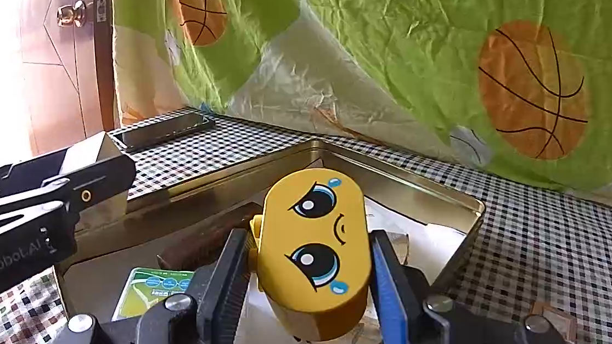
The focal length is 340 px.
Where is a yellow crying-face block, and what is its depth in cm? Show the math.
Location: (313, 265)
Edges: (252, 262), (369, 248)
Span in pixels = sqrt((369 - 252)^2 + (262 - 248)^2) = 118 px
Physical span ≈ 3.9 cm
Depth = focal length * physical span / span in pixels = 340 * 3.9 / 118 = 11.2 cm
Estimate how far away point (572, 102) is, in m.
0.301
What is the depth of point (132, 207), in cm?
23.2
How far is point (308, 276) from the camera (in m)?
0.101
